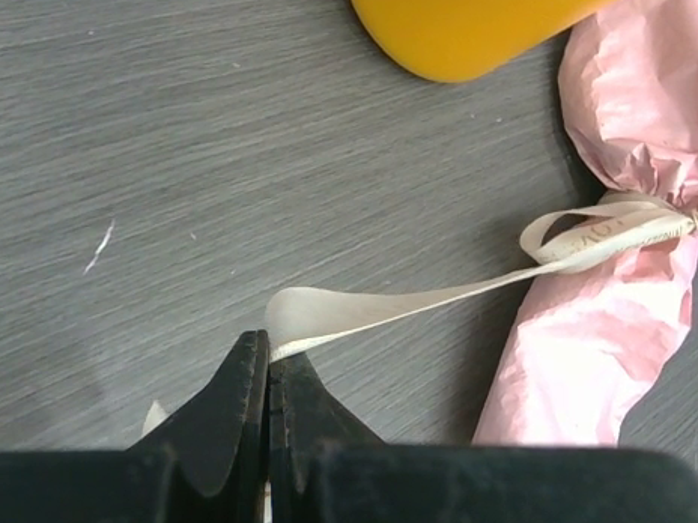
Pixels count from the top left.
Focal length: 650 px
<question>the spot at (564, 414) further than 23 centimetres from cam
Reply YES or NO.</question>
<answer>YES</answer>
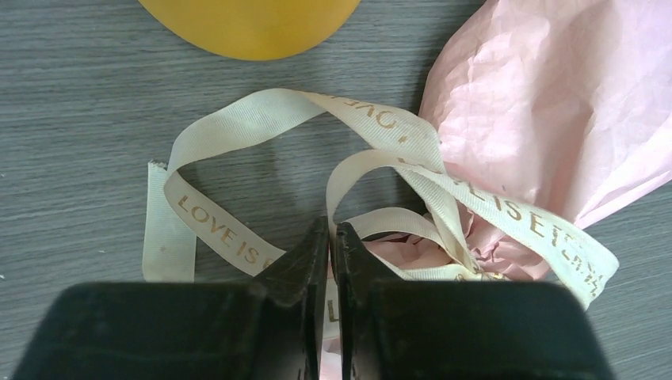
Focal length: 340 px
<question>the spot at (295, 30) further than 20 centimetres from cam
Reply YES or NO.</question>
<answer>NO</answer>
